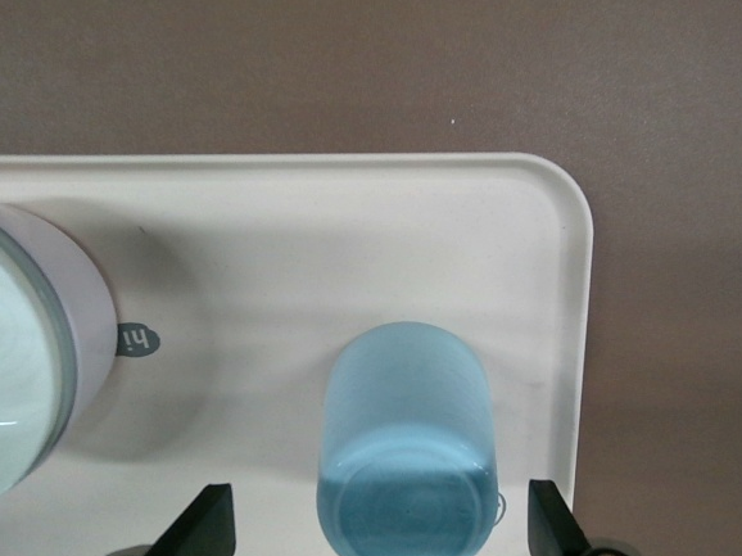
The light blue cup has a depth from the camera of 14.3 centimeters.
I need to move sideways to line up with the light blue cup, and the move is 0.8 centimeters to the right.
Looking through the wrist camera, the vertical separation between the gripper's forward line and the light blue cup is 1.0 centimeters up.
